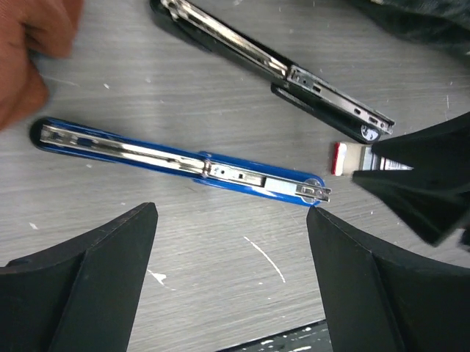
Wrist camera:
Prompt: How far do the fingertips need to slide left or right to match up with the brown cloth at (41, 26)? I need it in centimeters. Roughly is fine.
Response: 12 left

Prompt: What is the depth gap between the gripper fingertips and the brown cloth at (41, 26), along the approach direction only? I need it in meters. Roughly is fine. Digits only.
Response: 0.10

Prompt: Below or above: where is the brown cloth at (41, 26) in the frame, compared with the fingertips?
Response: above

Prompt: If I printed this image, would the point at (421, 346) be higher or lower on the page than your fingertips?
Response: lower

